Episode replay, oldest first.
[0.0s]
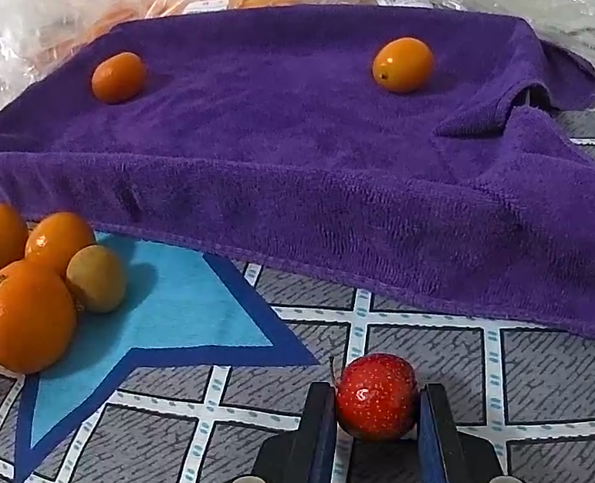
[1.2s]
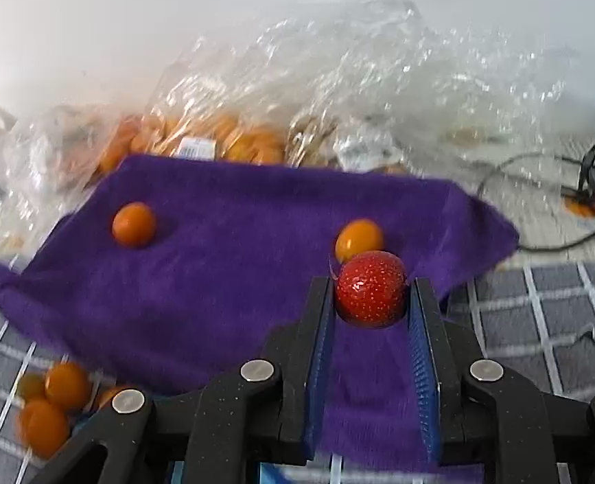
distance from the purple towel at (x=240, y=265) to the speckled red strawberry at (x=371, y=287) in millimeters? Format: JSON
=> {"estimate_mm": 227}
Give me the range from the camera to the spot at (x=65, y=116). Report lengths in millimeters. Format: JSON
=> {"estimate_mm": 453}
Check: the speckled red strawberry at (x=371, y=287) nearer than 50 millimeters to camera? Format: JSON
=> {"estimate": false}
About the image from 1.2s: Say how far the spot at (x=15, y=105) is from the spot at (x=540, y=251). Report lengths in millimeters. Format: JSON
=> {"estimate_mm": 804}
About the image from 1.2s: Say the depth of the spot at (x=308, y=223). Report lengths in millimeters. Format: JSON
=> {"estimate_mm": 355}
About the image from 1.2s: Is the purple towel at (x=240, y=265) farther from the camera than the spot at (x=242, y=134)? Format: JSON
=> {"estimate": false}
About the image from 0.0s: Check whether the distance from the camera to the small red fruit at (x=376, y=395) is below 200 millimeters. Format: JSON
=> {"estimate": true}
